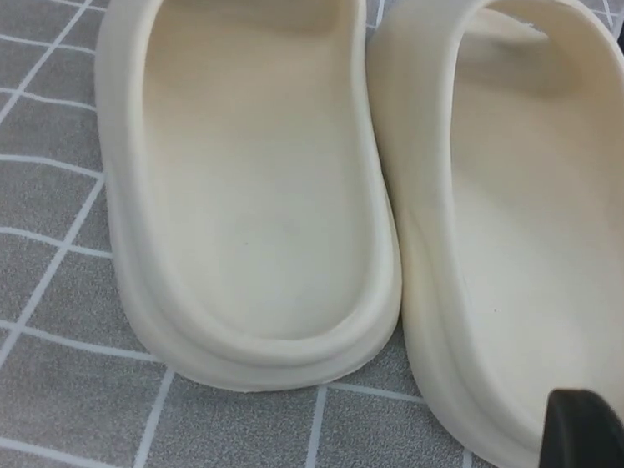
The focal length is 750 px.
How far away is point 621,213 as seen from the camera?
27.6 cm

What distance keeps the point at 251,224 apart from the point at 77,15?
18.1 centimetres

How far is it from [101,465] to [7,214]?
0.362 ft

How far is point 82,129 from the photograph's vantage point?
12.72 inches

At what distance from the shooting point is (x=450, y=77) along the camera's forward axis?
0.879 ft

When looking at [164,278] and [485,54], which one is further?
[485,54]

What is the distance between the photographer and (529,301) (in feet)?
0.847

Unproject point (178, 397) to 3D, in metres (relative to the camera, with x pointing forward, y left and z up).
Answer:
(0.236, 0.041, -0.051)

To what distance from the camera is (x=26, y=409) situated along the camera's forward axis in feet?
0.748

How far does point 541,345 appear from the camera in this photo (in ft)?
0.801

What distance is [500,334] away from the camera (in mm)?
245

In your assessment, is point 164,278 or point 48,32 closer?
point 164,278

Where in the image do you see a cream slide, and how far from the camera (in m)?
(545, 220), 0.288 m

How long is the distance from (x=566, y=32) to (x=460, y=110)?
54 millimetres

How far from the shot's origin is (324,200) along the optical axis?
10.67 inches

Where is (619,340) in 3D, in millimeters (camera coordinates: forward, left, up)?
(245, -103, -36)

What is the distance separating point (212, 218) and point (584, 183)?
14.8 centimetres

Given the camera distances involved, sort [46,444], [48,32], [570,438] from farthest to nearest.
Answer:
[48,32] → [46,444] → [570,438]
